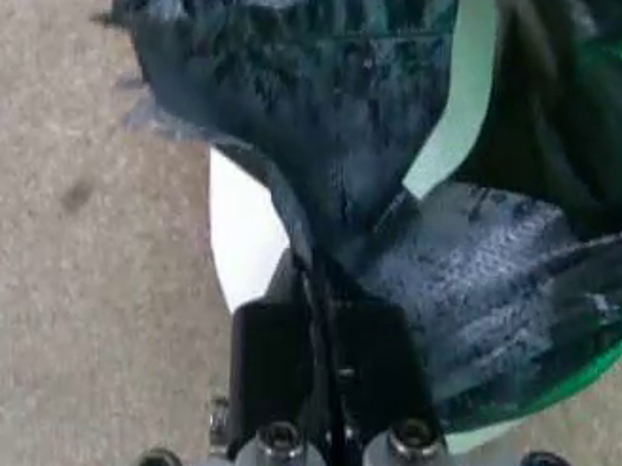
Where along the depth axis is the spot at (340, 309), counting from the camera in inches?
4.7
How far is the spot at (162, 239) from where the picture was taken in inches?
13.3
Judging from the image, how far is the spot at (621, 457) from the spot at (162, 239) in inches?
10.7
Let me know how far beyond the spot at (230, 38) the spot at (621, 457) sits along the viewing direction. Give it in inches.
8.8
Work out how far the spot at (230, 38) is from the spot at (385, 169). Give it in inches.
1.5
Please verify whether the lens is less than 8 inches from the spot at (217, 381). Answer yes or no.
No
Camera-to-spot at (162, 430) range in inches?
11.6
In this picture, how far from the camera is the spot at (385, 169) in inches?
5.4
